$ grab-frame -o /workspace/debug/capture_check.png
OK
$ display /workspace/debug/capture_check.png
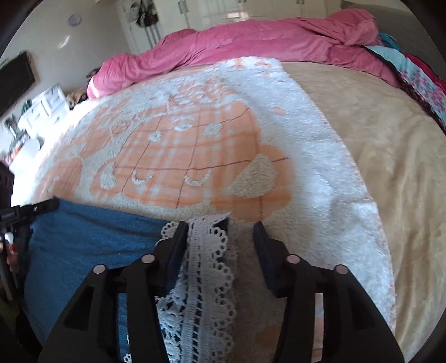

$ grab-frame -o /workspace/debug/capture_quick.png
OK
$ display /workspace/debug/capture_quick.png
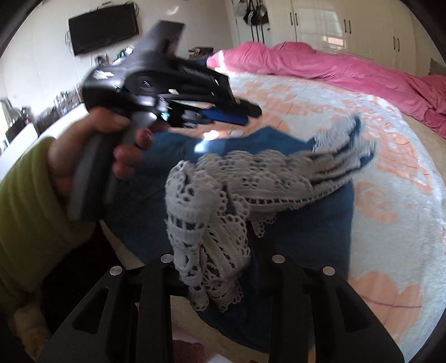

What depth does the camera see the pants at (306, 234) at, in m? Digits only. 0.120
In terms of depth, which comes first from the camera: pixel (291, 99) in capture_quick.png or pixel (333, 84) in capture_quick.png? pixel (291, 99) in capture_quick.png
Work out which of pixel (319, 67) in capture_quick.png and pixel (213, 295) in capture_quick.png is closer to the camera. pixel (213, 295) in capture_quick.png
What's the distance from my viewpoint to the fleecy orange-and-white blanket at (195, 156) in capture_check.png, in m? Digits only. 0.185
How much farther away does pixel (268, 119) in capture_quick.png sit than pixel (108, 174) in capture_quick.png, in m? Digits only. 0.193
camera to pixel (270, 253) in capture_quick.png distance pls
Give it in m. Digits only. 0.082
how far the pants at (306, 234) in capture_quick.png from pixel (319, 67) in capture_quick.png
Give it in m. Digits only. 0.801
